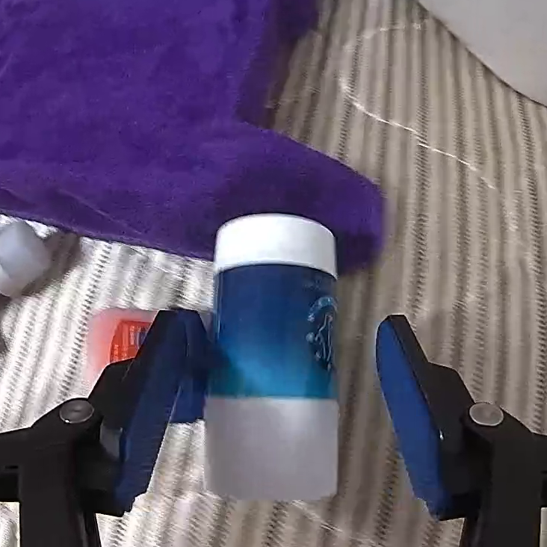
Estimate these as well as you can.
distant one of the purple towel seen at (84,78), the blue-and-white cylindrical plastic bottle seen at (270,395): The purple towel
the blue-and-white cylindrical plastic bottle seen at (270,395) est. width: 1.1 in
